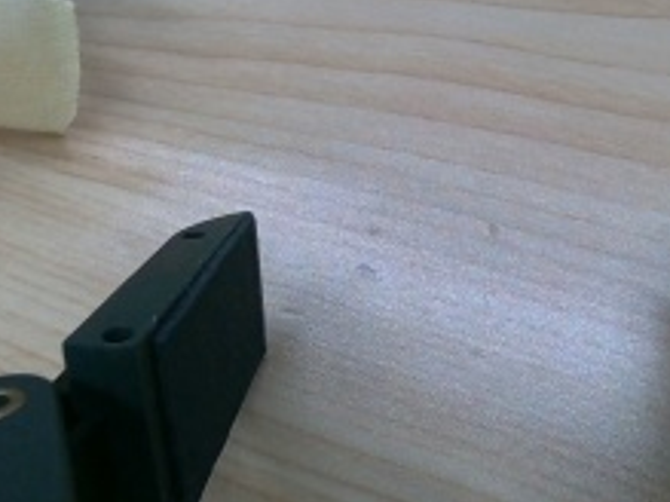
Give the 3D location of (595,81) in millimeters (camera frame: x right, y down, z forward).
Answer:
(50, -33, 122)

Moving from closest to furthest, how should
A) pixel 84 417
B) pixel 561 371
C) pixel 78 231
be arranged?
pixel 84 417, pixel 561 371, pixel 78 231

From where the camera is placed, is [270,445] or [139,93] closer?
[270,445]

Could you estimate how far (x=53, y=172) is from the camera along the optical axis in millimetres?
127

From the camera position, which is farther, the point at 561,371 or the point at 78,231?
the point at 78,231

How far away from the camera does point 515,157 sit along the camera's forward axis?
0.116m

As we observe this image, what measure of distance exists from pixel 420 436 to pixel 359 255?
0.102 feet

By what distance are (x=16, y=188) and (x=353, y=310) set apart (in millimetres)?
65

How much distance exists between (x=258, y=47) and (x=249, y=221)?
5.8 centimetres

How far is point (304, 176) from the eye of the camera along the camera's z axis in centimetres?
12.0

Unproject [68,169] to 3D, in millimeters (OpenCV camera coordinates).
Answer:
(-47, -15, 127)

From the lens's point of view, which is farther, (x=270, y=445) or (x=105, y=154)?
(x=105, y=154)

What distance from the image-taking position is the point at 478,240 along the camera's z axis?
110mm

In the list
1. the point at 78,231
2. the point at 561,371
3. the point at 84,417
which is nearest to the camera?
the point at 84,417

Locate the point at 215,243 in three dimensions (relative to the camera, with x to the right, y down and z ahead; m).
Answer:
(-0.014, -0.001, 0.084)

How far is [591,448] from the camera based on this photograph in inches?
3.62

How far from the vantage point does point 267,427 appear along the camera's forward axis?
101mm

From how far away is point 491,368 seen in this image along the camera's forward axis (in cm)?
9.9

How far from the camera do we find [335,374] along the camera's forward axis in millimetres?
103

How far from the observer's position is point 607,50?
0.125 metres

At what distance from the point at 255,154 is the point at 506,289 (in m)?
0.051
